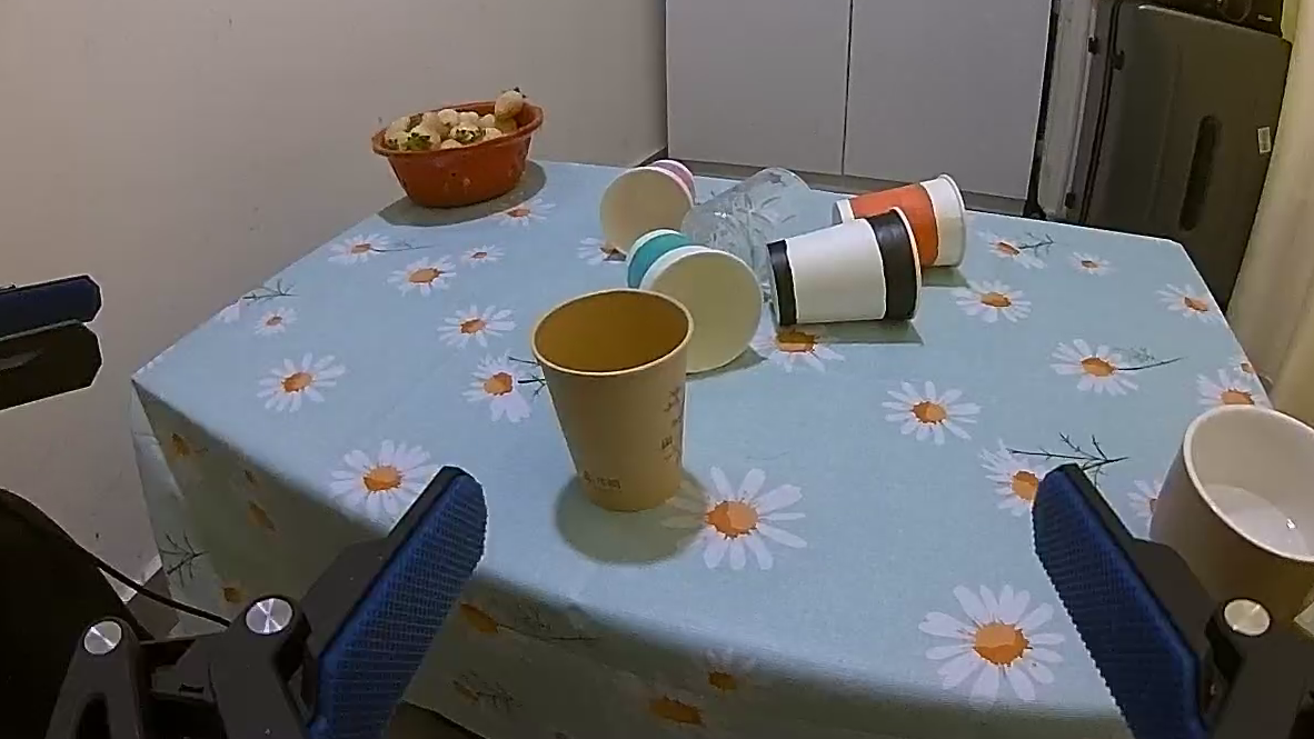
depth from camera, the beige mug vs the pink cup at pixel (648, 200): closer
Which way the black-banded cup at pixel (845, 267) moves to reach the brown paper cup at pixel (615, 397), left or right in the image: left.
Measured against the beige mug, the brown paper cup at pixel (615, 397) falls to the left in the image.
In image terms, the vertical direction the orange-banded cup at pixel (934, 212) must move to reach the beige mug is down.
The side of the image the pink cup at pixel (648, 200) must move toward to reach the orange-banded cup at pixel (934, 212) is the right.
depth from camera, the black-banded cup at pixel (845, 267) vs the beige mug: farther
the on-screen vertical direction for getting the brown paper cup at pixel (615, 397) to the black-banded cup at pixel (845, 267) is up
